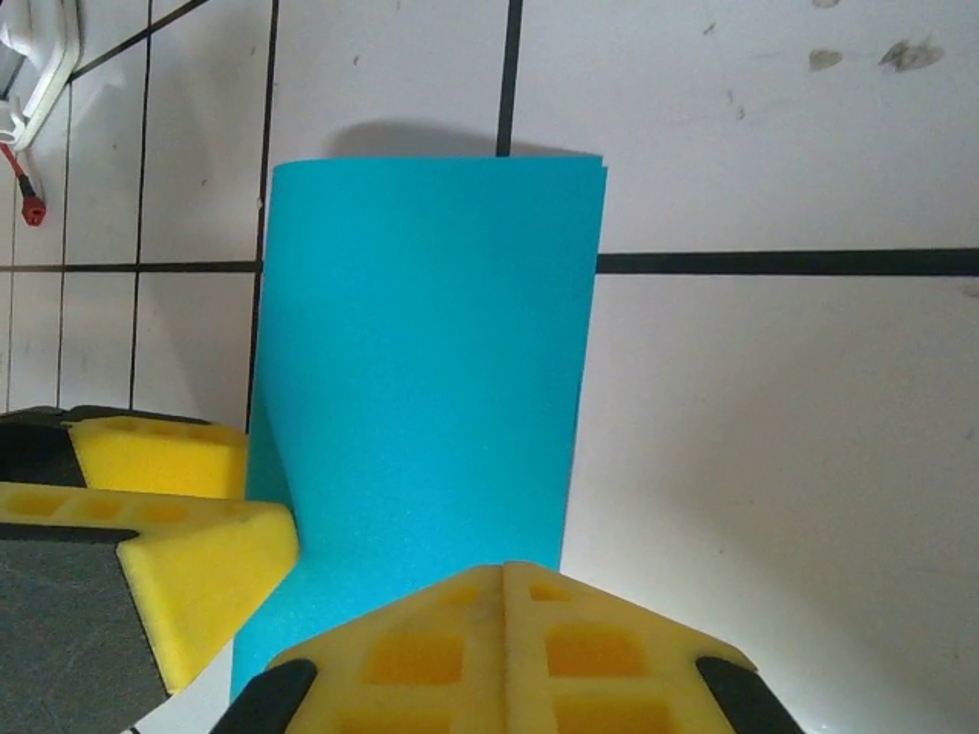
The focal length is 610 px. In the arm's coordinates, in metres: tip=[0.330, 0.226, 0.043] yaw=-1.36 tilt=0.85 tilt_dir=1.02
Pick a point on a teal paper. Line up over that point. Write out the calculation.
Teal paper: at (426, 291)
Going straight down, the gripper lands at: (604, 559)
Error right in the image ~ -0.034 m
Error up in the image ~ 0.055 m
Image right, in the arm's axes = (cos(yaw), sin(yaw)) = (cos(-1.36), sin(-1.36)) = (0.209, -0.978)
Image up, in the arm's axes = (-sin(yaw), cos(yaw)) = (0.978, 0.209)
Move = error right * image right + error up * image up = -0.034 * (0.209, -0.978) + 0.055 * (0.978, 0.209) = (0.047, 0.045) m
New position = tip + move = (0.330, 0.226) + (0.047, 0.045) = (0.377, 0.271) m
Distance to move = sqrt(0.047**2 + 0.045**2) = 0.065 m
Lined up to begin with (within 0.02 m)? 0.065 >= 0.02, so no
